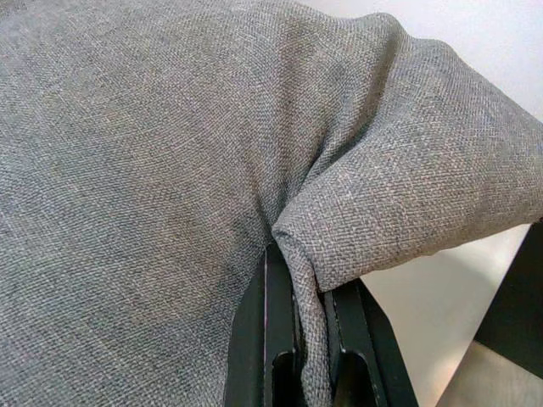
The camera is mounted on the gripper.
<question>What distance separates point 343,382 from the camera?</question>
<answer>The depth is 2.7 inches.</answer>
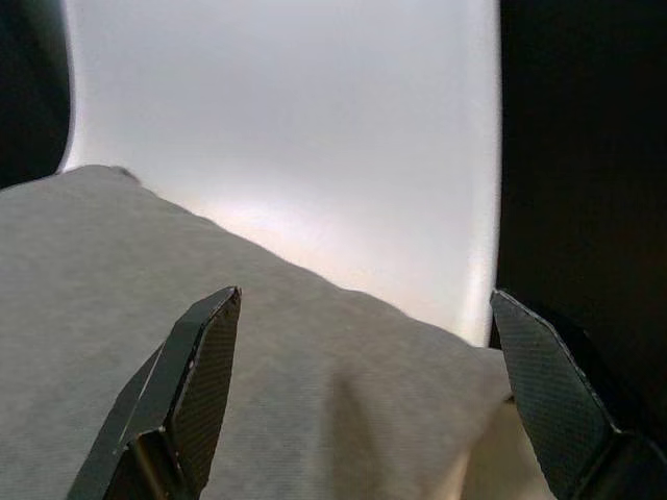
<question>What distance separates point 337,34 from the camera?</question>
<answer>The depth is 11.3 inches.</answer>
